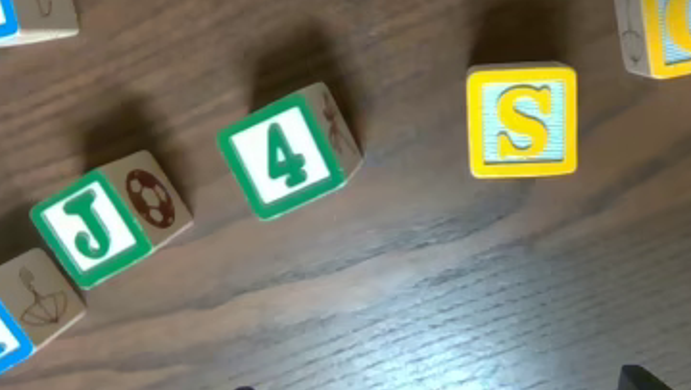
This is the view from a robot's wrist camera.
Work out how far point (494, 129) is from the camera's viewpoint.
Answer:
17.1 centimeters
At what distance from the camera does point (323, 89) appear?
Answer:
20.0 centimeters
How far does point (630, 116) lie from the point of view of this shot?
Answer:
19.1 centimeters
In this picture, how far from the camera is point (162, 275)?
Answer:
23.7 centimeters
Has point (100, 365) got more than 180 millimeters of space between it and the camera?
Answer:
yep
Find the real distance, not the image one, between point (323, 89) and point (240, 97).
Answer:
3.1 centimeters
